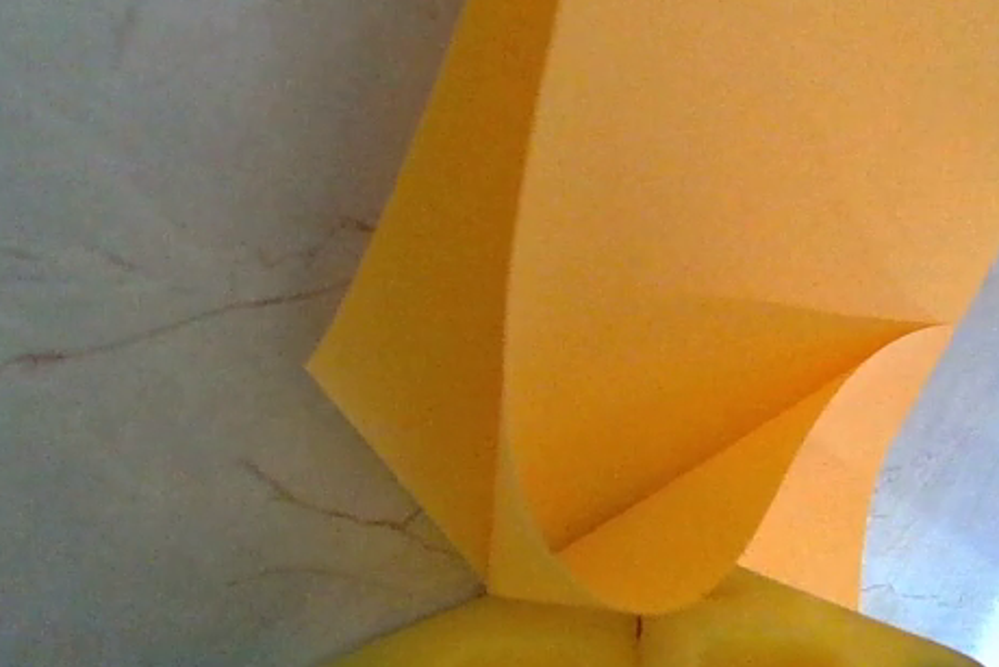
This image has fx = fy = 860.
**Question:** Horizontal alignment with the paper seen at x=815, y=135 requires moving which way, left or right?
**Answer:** It's right for the paper seen at x=815, y=135.

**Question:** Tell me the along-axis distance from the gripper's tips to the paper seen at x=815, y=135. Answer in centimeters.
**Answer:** Looks like 0.9 cm.

